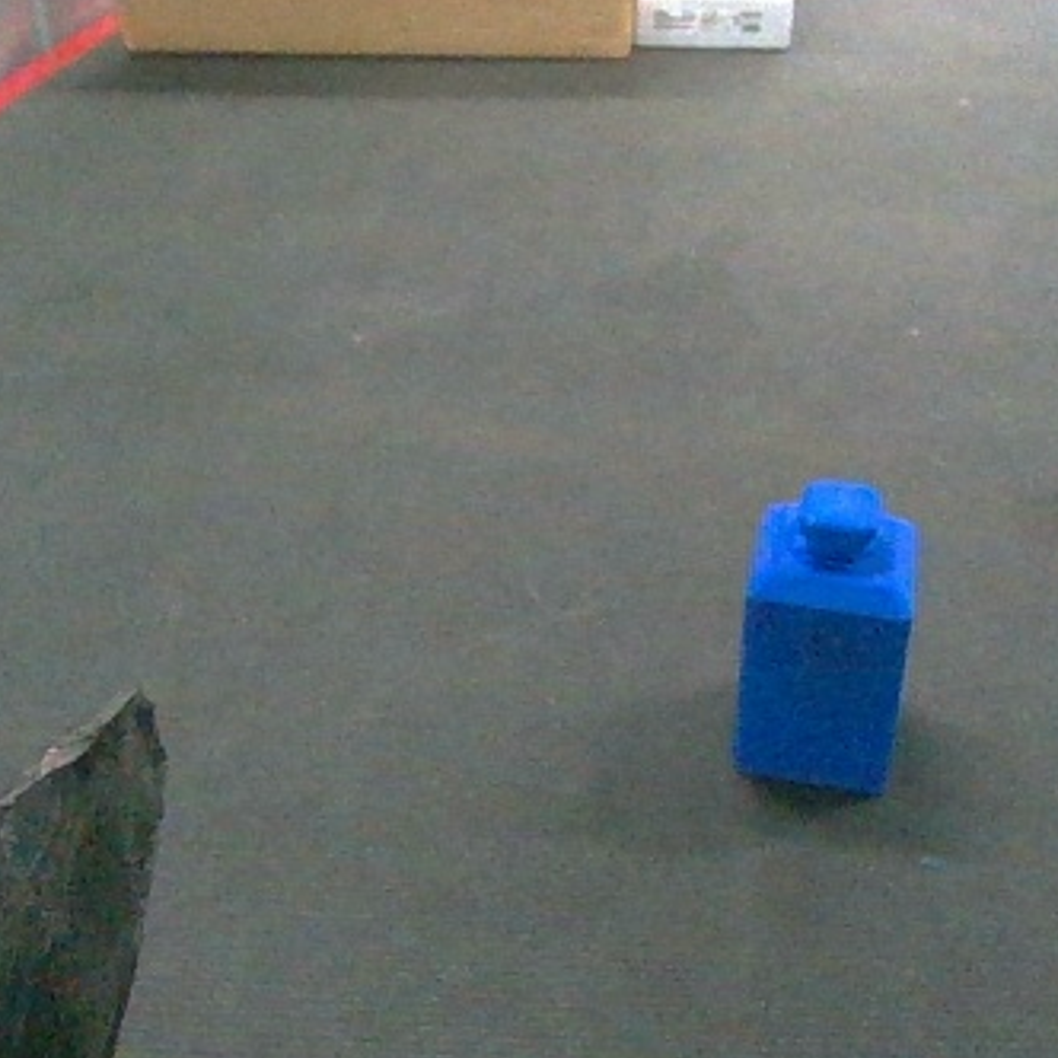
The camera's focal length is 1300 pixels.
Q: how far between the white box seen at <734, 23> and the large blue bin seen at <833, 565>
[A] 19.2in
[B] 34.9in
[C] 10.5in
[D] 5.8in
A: B
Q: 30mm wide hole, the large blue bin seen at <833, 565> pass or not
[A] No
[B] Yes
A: A
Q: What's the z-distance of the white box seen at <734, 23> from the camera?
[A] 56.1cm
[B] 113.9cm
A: B
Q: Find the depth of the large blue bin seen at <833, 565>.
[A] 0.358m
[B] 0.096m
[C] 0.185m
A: A
